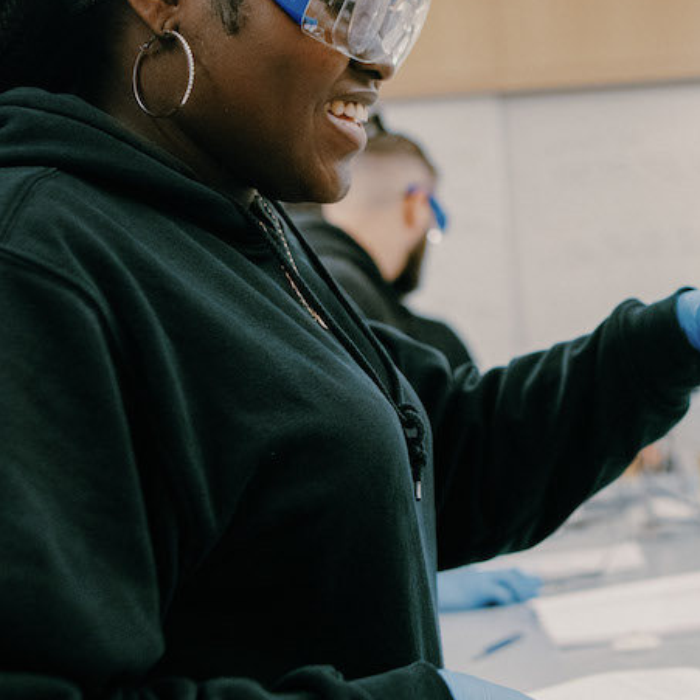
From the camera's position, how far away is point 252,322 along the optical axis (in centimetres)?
73

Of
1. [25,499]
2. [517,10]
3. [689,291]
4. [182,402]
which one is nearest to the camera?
[25,499]

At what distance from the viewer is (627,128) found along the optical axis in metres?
4.67

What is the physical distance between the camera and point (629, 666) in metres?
1.42

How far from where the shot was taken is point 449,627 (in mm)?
1793

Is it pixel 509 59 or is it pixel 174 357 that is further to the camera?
pixel 509 59

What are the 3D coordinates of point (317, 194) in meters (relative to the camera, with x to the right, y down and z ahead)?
(-0.02, -0.12, 0.88)

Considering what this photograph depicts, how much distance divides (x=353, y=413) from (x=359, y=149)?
275 mm

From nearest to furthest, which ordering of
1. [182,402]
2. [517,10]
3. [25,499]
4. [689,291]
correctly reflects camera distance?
[25,499] < [182,402] < [689,291] < [517,10]

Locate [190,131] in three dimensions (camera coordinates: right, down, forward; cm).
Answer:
(-12, -16, 85)

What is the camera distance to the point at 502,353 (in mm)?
4723

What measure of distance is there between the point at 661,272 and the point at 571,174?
0.56 m

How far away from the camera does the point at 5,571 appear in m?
0.52

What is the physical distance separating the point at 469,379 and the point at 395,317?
1139 mm

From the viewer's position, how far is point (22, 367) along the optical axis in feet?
1.86

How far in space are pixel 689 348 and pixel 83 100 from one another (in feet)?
1.90

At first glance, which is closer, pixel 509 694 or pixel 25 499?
pixel 25 499

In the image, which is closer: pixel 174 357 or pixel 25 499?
pixel 25 499

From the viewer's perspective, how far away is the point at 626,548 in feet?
7.30

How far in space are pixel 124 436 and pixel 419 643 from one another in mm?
266

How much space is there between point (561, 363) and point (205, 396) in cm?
50

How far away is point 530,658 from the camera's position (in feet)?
5.02

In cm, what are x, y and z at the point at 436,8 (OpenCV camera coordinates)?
(36, -142, 461)
